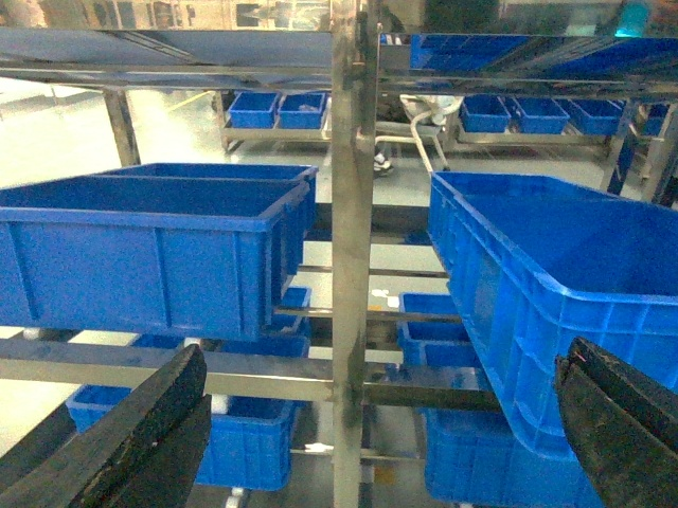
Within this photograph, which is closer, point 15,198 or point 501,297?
point 501,297

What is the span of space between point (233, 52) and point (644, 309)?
46.6 cm

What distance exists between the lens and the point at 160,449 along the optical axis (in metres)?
0.08

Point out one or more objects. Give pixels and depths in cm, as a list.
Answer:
- steel post [352, 266]: 43.1 cm

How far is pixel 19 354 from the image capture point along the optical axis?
1.799 ft

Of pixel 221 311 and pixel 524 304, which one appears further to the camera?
pixel 221 311

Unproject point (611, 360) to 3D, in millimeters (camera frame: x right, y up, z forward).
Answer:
(55, -20, 89)

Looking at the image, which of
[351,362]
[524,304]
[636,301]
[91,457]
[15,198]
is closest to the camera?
[91,457]

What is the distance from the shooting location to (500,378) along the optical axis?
1.528 feet

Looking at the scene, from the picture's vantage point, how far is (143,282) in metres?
0.54

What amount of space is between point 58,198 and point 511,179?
41.11 inches

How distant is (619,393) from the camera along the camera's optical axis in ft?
0.28

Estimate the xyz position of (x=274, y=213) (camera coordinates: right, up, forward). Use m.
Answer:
(-0.092, 0.063, 0.530)

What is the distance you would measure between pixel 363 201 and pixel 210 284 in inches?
9.70

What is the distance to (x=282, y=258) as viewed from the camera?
2.149ft

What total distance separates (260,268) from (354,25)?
30.2 cm

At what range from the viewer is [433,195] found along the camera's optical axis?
105.7 centimetres

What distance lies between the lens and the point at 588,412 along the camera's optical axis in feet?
0.30
